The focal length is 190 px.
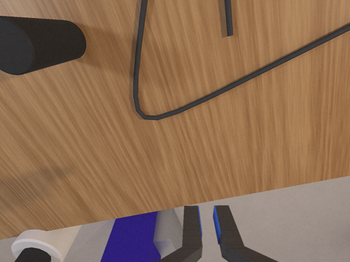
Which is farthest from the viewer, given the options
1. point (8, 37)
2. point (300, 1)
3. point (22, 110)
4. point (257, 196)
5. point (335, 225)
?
point (335, 225)

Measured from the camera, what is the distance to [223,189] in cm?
27.8

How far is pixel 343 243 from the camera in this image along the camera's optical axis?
1.66 metres

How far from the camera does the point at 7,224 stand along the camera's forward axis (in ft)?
1.11

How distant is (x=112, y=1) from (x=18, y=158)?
0.24 metres

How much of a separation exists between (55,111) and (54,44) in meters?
0.11

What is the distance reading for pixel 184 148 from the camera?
9.76 inches

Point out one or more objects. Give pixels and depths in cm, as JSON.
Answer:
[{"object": "cylinder", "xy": [37, 44], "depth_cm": 13.0}]

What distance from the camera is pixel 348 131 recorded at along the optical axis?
22.7 cm

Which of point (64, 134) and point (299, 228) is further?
point (299, 228)

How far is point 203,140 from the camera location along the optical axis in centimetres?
24.2

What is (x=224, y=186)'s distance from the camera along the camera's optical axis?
0.904 feet

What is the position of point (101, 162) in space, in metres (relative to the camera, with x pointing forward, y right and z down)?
(0.264, -0.099, 0.042)

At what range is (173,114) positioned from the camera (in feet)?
0.72

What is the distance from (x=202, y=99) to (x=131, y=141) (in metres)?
0.10

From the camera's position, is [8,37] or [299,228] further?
[299,228]

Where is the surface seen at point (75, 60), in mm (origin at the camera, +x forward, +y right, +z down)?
(203, -104, -73)

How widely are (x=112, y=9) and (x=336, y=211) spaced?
6.494 ft
